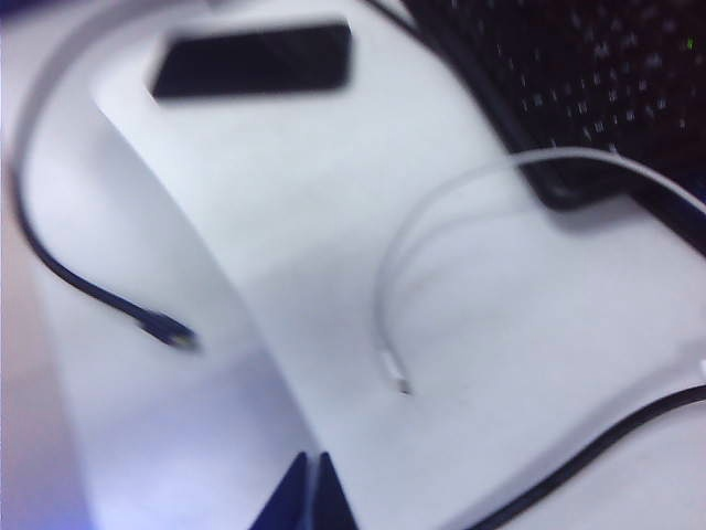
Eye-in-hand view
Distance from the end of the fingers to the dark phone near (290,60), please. The gap is 0.391 metres.
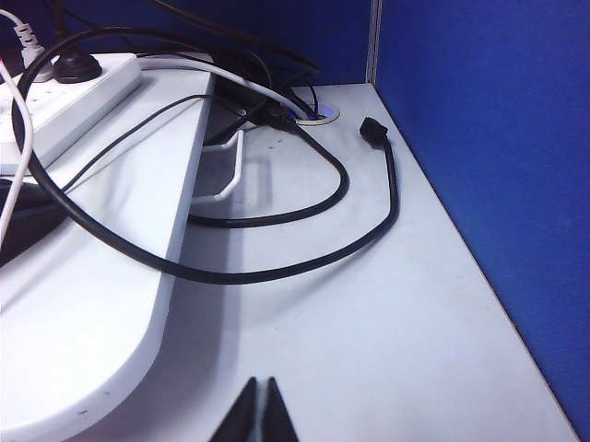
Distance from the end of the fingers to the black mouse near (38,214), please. The gap is 0.185 metres.
